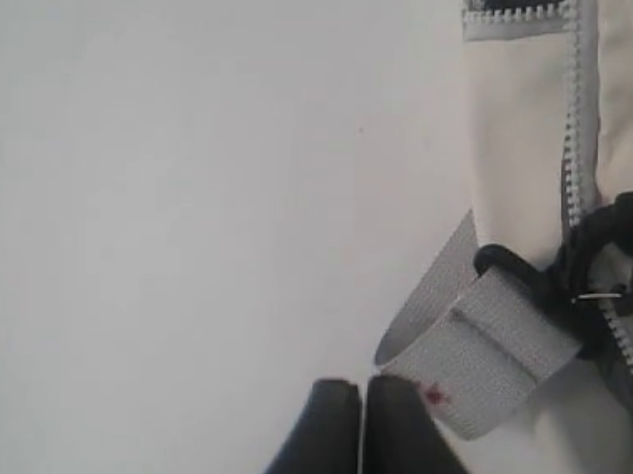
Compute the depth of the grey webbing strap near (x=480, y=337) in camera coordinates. 0.267 metres
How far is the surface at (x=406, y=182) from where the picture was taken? 0.309 metres
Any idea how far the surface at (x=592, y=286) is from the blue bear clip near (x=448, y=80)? There isn't a blue bear clip in this view.
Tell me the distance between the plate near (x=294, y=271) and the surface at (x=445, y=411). I don't see the plate anywhere in the frame.
